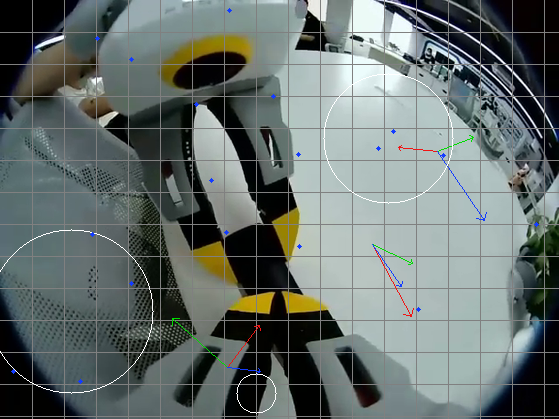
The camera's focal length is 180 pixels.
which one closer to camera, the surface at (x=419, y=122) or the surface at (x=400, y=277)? The surface at (x=400, y=277)
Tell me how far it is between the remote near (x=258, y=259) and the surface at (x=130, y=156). About 0.200m
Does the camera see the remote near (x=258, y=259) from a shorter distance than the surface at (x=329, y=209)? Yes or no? Yes
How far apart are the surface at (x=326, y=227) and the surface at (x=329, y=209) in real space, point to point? About 0.021m
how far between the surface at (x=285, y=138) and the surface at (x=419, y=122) About 0.435m
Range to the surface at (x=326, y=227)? About 0.167m
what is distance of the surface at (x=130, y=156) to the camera About 0.166m
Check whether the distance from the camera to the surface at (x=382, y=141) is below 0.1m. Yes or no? No
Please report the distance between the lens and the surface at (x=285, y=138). About 0.098m
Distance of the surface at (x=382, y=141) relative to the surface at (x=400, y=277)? About 0.206m
